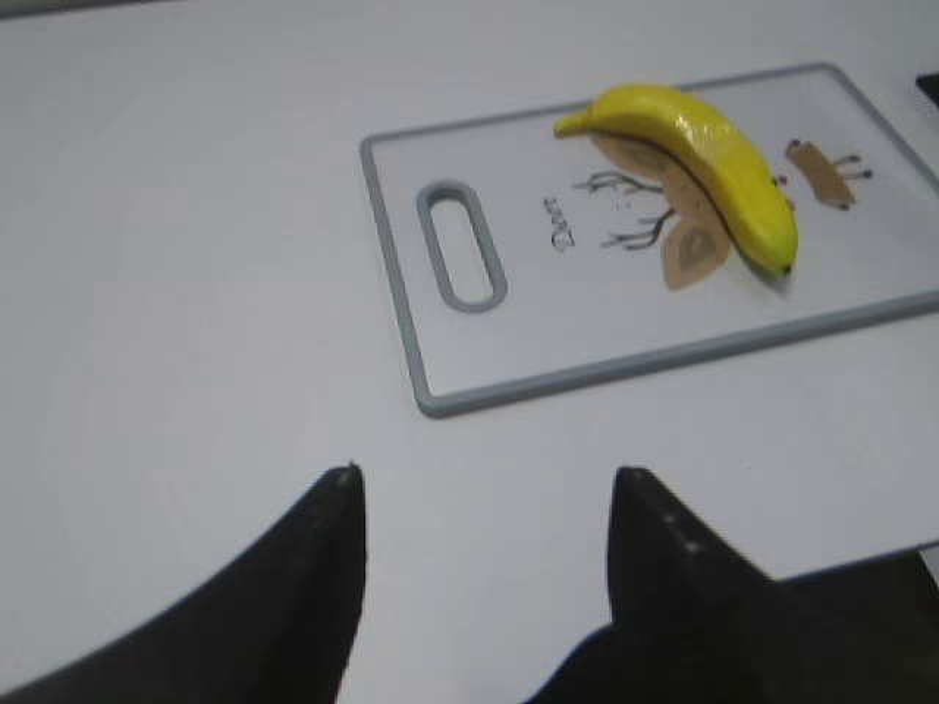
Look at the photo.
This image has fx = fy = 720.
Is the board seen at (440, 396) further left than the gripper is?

yes

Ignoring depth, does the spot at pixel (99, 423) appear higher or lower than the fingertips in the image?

higher

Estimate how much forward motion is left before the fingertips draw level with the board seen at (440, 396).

around 10.0 inches

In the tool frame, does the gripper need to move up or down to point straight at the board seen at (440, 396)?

down

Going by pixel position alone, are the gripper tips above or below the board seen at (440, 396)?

below

